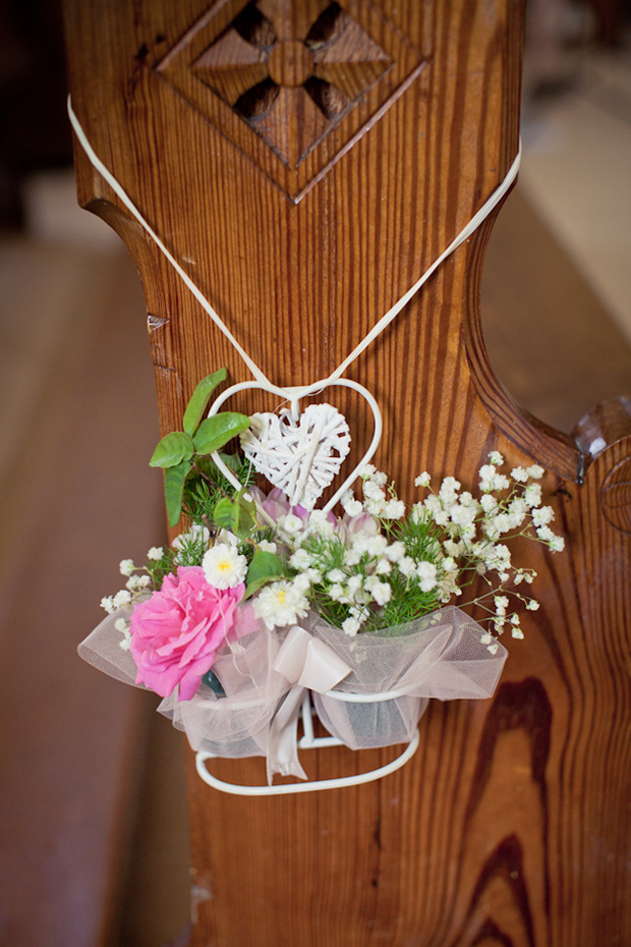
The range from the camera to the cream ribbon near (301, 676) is 60.0 centimetres.
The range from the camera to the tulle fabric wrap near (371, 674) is 60.6 centimetres.
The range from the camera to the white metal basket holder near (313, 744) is 67.6 centimetres.
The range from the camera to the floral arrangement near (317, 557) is 58.7 centimetres.
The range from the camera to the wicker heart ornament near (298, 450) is 60.3 centimetres.
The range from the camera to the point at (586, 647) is 68.8 centimetres.
